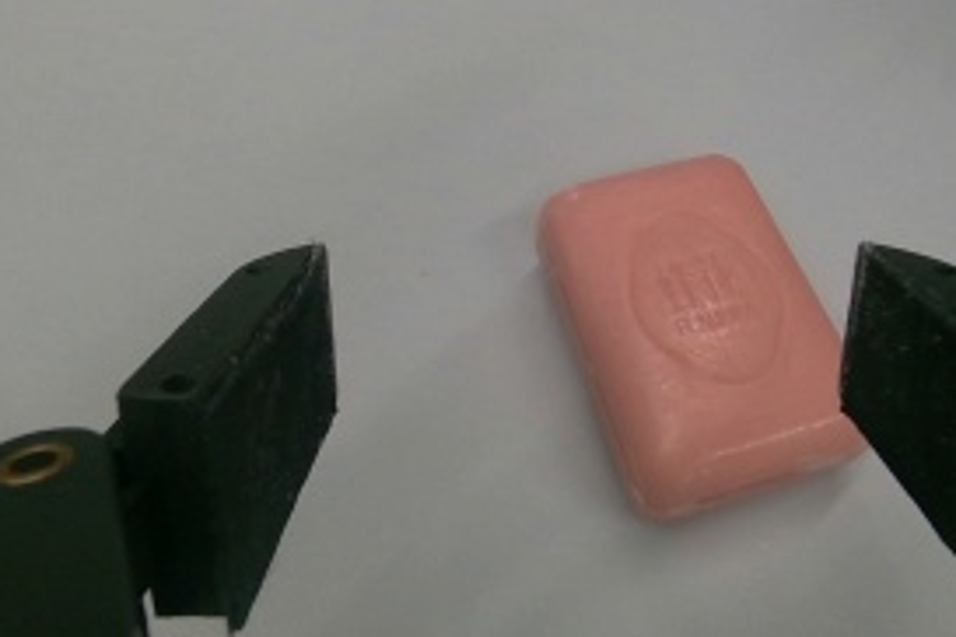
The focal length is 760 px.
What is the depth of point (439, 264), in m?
0.200
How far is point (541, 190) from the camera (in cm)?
21.2
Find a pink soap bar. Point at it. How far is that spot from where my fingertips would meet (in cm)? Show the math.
Where the fingertips would meet: pixel (572, 299), depth ≈ 11.4 cm
Pink soap bar: pixel (705, 337), depth ≈ 15.7 cm
Ahead = object depth − fingertip depth = 15.7 − 11.4 = 4.3 cm
Right of the fingertips ≈ 3.1 cm
Down from the fingertips ≈ 1.1 cm
Straight-line distance = √(ahead² + right² + down²) = √(4.3² + 3.1² + 1.1²) = 5.4 cm
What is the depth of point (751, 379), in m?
0.153
